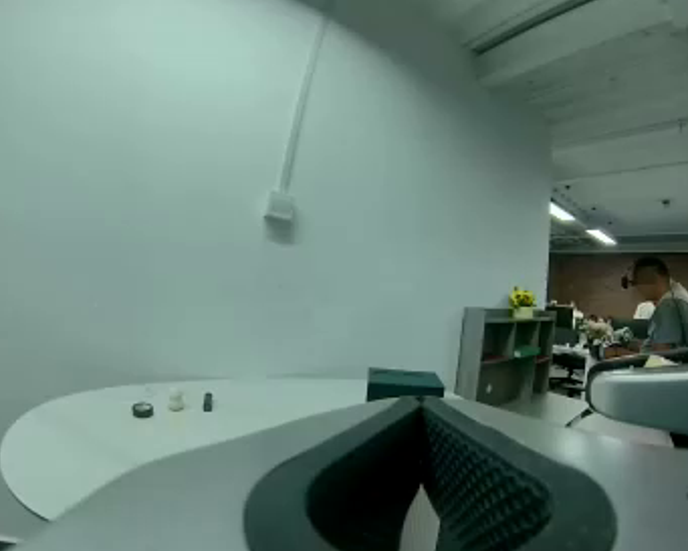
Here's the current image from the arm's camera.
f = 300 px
What's the camera's distance to point column 440, row 297 in inches? Digits only. 56.3
Determine the additional camera distance of point column 547, row 166 over point column 487, row 447. [inches] Digits only. 73.6
I'd like to know the distance between point column 321, row 208 and point column 295, row 142. [inches] Digits only. 10.3
How far away does point column 295, row 142 sit from the point where this was shot in inches? Digits only. 41.5
Is point column 299, row 410 more in the foreground than point column 321, row 208? yes
What is the distance between the camera and point column 448, row 25 in inches? Digits only. 52.9
Find the real distance, not the image one, between point column 547, row 166 and point column 448, row 25. [inches] Digits only. 52.4
